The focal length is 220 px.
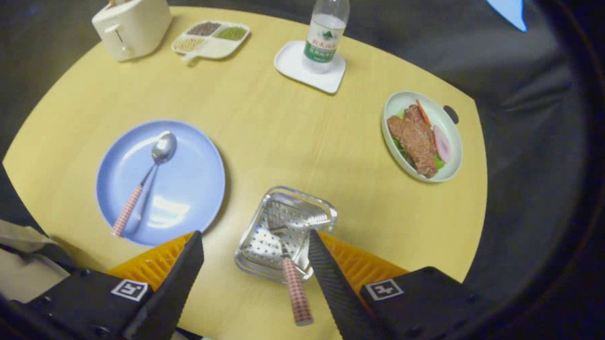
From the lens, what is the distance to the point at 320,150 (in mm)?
358

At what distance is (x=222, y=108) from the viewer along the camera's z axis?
349 millimetres

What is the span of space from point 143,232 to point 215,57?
39.1 cm

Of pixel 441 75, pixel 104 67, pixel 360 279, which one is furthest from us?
pixel 441 75

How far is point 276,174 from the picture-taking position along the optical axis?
33.3cm

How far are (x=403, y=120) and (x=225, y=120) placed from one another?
1.064 ft

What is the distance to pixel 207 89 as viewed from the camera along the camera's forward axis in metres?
0.354

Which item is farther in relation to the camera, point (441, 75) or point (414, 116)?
point (441, 75)

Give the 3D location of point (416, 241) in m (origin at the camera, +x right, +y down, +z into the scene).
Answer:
(0.208, 0.149, 0.341)

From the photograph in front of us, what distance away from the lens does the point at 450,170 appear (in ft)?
1.240

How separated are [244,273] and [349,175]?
0.233m

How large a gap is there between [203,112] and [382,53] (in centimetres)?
48.6

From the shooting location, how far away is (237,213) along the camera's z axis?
0.302 m

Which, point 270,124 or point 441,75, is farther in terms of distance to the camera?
point 441,75

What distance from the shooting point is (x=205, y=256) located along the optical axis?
0.270 m

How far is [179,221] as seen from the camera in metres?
0.270

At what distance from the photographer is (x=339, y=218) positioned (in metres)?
0.330

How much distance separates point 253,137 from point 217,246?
7.84 inches

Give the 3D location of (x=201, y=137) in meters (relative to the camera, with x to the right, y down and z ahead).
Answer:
(-0.146, -0.054, 0.296)

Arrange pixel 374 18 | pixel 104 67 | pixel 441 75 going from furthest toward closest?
pixel 441 75
pixel 374 18
pixel 104 67

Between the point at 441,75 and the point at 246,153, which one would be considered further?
the point at 441,75

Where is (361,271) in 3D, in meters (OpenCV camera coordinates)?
(0.032, 0.059, 0.099)

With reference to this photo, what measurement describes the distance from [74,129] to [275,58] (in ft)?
1.549
